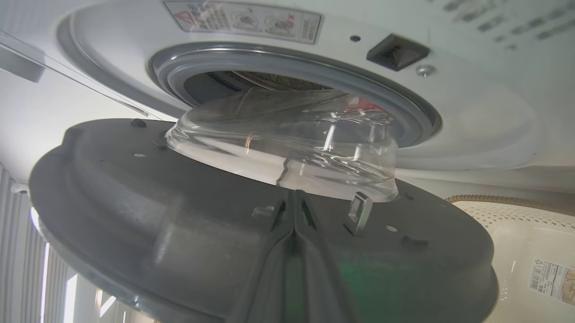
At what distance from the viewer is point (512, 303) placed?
35.8cm

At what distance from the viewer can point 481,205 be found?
34.8 centimetres

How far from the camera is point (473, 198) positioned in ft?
1.146
